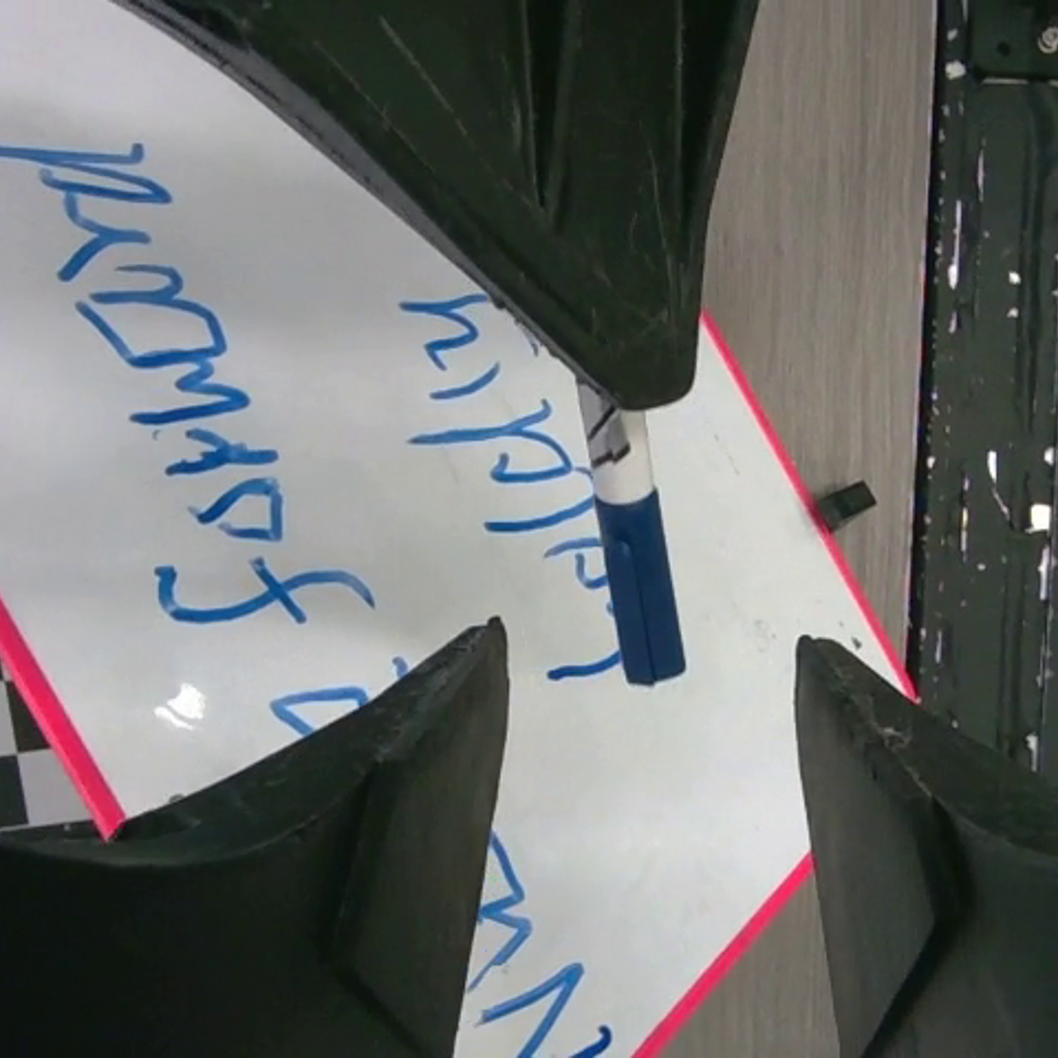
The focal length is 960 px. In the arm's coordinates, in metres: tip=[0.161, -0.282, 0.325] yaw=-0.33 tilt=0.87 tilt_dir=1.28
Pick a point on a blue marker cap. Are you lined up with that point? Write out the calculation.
Blue marker cap: at (640, 583)
Going straight down, the gripper lands at: (653, 636)
Offset right in the picture ≈ -0.002 m
Offset up in the picture ≈ 0.010 m
Picture right, in the arm's axes = (cos(yaw), sin(yaw)) = (cos(-0.33), sin(-0.33)) = (0.946, -0.324)
Picture up, in the arm's axes = (-sin(yaw), cos(yaw)) = (0.324, 0.946)
Move = offset right · picture right + offset up · picture up = -0.002 · (0.946, -0.324) + 0.010 · (0.324, 0.946) = (0.001, 0.010) m
Target = tip + move = (0.161, -0.282) + (0.001, 0.010) = (0.162, -0.272) m
Distance to move = √(0.001² + 0.010²) = 0.010 m
Lined up (within 0.02 m)? 0.010 < 0.02, so yes
